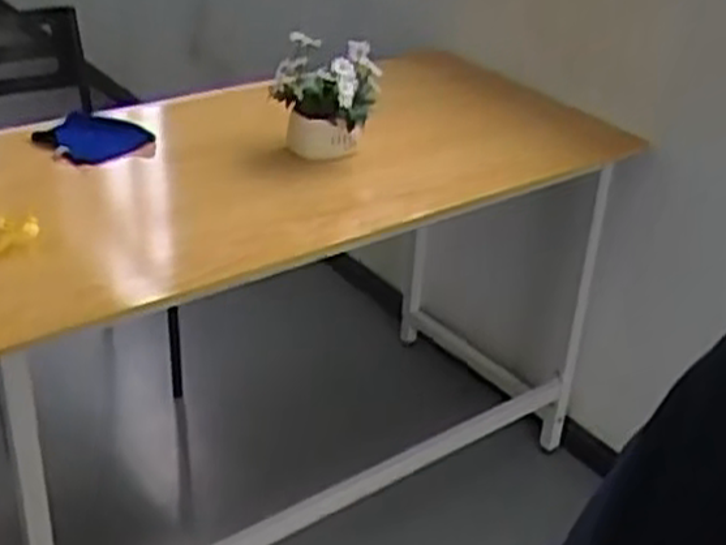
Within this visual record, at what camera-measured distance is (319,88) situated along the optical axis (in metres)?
1.549

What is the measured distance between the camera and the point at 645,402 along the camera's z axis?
6.839 ft

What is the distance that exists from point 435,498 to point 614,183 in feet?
2.266

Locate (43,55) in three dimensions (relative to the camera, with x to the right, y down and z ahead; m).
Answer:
(-0.720, -0.490, 2.236)

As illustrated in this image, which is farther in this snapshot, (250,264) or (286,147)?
(286,147)

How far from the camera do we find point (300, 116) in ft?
4.977

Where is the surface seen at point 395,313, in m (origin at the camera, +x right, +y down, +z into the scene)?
(0.082, 0.103, 2.447)

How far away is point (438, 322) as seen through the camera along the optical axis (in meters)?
2.346

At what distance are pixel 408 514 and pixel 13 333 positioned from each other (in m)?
0.929

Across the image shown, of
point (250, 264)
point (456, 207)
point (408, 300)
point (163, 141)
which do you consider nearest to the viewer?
point (250, 264)

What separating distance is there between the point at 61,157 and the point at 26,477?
1.670 ft

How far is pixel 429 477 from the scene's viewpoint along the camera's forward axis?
1.874m

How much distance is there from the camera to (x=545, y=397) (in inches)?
78.84

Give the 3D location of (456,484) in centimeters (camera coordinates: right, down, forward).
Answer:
(18.5, 41.8, 192.5)

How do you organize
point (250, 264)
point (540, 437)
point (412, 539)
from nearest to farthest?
point (250, 264) < point (412, 539) < point (540, 437)

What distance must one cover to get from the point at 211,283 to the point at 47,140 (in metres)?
0.463

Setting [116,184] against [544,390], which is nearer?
[116,184]

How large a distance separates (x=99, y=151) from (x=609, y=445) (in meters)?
1.224

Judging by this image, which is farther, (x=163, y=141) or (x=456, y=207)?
(x=163, y=141)

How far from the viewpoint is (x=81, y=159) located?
1.578 meters

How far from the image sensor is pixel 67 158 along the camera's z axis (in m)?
1.564

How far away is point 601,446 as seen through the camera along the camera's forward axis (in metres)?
2.100

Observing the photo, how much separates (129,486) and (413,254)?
2.532ft
